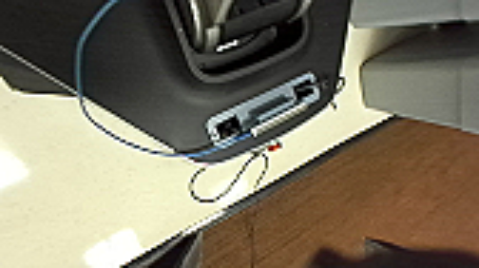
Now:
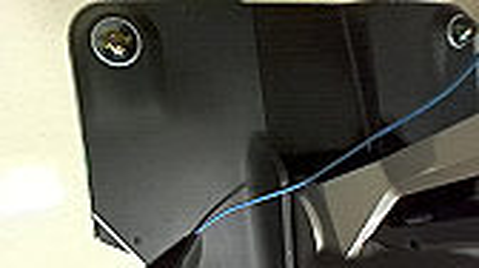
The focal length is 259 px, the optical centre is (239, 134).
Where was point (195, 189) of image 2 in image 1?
out of view
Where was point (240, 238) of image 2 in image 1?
[132, 33]
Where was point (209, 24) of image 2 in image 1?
out of view
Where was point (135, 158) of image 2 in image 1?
out of view
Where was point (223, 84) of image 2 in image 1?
out of view
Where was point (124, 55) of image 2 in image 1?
out of view
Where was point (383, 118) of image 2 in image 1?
out of view
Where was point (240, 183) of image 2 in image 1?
out of view
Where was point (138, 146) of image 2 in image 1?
out of view
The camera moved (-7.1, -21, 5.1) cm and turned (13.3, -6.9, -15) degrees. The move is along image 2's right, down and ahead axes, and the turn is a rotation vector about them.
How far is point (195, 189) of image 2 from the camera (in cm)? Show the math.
Same point in image 1: out of view, so can't triangulate
Depth by eye ≈ 32.5 cm
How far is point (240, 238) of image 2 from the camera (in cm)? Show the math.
Same point in image 1: (132, 33)
Lens distortion: small
With the camera's turn undone = (132, 33) rotated by (-13.3, 6.9, 15) degrees = (192, 82)
Parallax in y = 82 − 238 = -156 px
Pixels from centre = 82 − 134 = -52 px
Depth = (focal length × move down − pixels from centre × move ahead) ÷ parallax = (259 × (-21) − (-52) × 5.1) ÷ (-156) = (-5439 − (-265.2)) ÷ (-156) = -5173.8 ÷ (-156) = 33.2 cm
